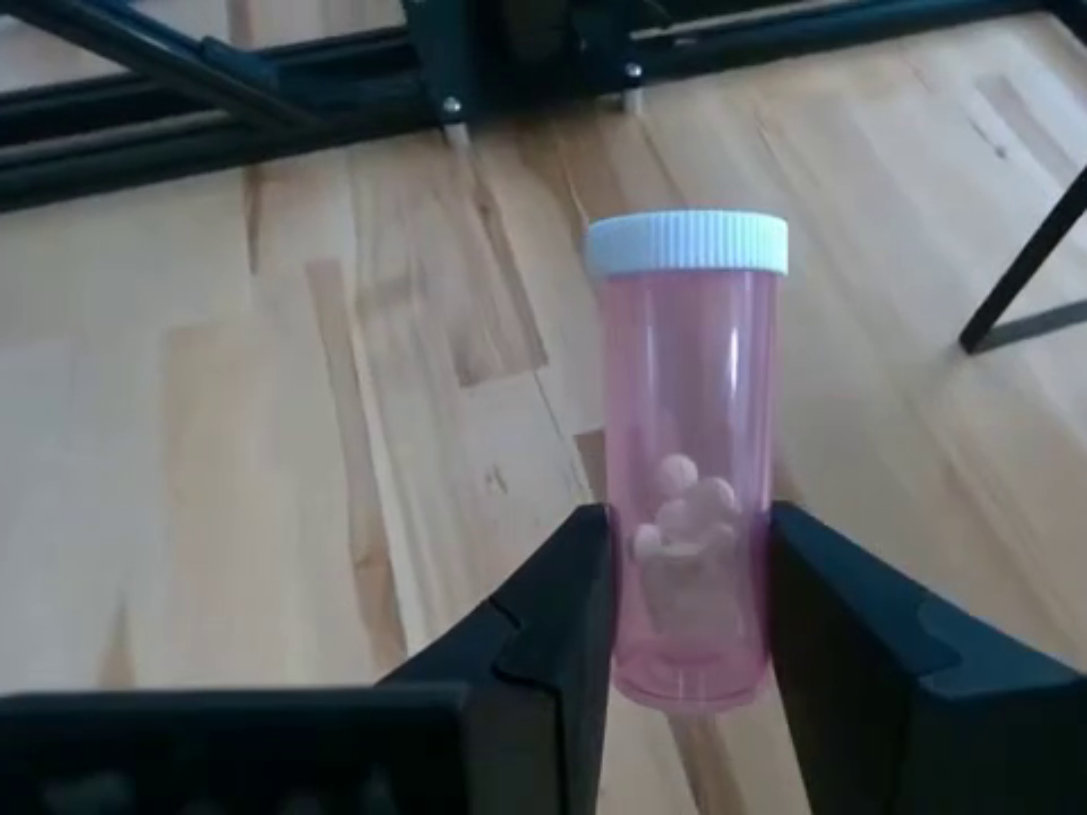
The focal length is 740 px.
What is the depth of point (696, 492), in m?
0.096
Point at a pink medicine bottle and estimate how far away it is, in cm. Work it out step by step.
Pixel: (689, 453)
Edge pixels: (686, 209), (686, 711)
Apparent span = 711 − 209 = 502 px
Actual span ≈ 6.5 cm
Distance from the camera = focal length × actual span ÷ apparent span = 740 × 6.5 ÷ 502 = 9.6 cm
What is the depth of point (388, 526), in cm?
30.8
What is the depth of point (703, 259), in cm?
9.3
